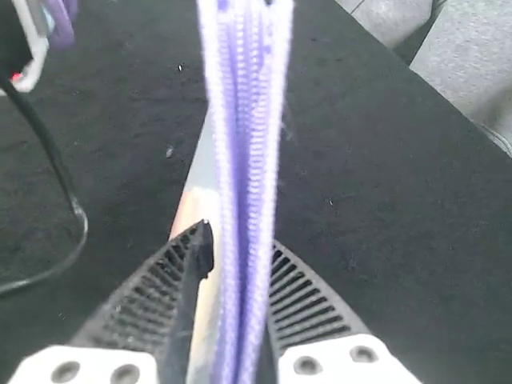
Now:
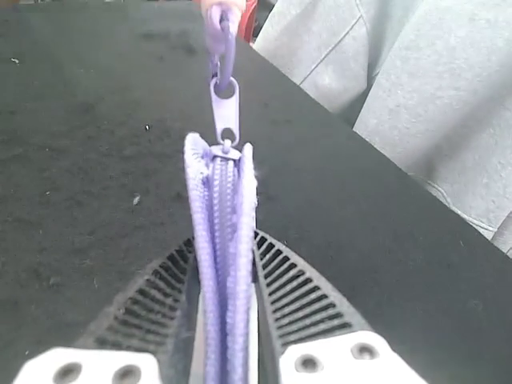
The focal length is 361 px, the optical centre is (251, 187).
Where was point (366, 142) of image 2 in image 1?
[429, 85]
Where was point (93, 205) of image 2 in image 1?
[125, 156]
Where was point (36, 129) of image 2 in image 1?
[63, 69]
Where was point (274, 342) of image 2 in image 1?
on the gripper
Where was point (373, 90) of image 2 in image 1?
[438, 21]
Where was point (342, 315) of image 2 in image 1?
on the gripper
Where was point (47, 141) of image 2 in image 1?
[75, 83]
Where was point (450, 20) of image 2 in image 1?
out of view
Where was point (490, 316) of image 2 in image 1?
out of view
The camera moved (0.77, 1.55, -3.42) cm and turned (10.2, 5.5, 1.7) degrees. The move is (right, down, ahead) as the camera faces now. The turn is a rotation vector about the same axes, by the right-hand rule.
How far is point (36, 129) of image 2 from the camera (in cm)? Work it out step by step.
Match in image 1: (63, 69)
Lens distortion: small
With the camera's turn undone = (63, 69) rotated by (-10.2, -5.5, -1.7) degrees = (23, 139)
Parallax in x = 23 - 36 = -13 px
Pixels from centre = 23 - 251 = -228 px
Depth = (focal length * move right - pixels from centre * move ahead) / parallax = (361 * 0.77 - (-228) * (-3.42)) / (-13) = (277.97 - 779.76) / (-13) = -501.79 / (-13) = 38.6 cm
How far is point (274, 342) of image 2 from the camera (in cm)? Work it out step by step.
Match in image 1: it moves with the camera, so can't triangulate
Estimated depth: about 8.6 cm
